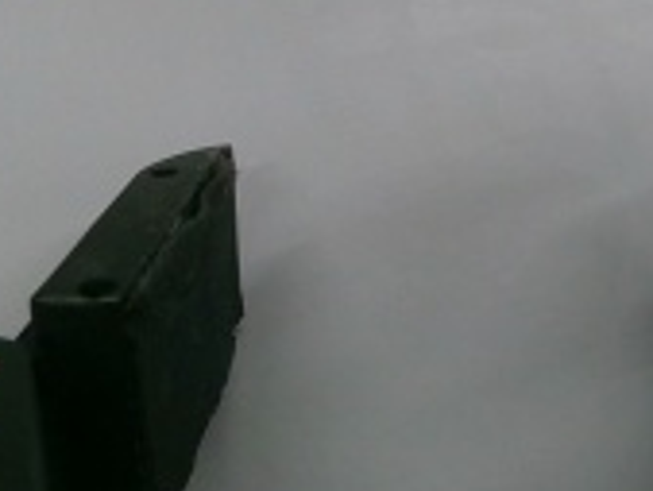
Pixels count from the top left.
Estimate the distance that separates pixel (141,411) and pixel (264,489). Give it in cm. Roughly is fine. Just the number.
5

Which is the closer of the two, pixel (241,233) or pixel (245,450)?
pixel (245,450)

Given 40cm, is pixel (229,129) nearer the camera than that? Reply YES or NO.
YES.

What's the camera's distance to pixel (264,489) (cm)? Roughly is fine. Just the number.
12

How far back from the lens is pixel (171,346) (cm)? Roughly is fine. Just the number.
8

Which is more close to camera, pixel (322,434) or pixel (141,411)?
pixel (141,411)

